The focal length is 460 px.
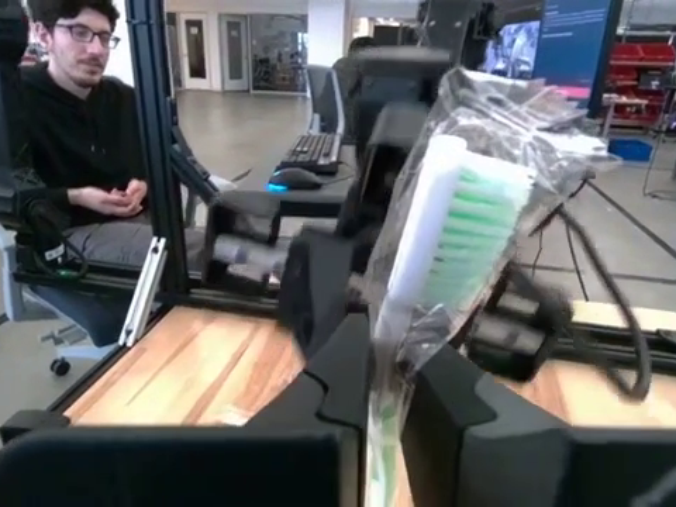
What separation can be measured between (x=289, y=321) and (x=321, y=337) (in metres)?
0.043

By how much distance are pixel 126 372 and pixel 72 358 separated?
60.88 inches

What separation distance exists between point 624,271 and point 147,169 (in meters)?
3.053

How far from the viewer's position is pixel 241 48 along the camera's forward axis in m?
4.797

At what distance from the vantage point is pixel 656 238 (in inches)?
133.64

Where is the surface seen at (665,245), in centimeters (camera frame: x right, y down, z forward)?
(236.3, -5.6, 328.3)

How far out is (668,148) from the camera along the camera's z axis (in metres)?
5.372

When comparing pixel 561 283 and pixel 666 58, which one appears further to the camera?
pixel 666 58

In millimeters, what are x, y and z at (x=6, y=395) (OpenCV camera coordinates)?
(-1208, 515, 1646)

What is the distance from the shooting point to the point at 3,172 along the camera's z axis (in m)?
0.643

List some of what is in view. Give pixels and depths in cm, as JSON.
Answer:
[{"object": "wrapped green toothbrush", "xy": [451, 241], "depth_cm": 7.8}]

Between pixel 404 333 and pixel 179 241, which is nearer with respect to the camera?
pixel 404 333

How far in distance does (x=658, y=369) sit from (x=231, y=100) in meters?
5.317

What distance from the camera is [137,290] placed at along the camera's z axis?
0.610 meters

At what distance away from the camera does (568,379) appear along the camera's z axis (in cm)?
55.7

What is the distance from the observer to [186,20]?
4.693 m

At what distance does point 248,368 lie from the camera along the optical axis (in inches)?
21.76

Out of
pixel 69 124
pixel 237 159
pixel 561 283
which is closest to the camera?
pixel 69 124
